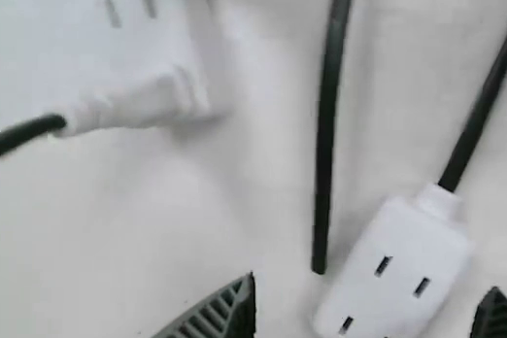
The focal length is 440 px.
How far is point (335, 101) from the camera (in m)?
0.11
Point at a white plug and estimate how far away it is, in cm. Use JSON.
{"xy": [402, 268], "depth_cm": 12.7}
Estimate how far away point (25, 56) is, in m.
0.14
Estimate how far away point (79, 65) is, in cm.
13.6
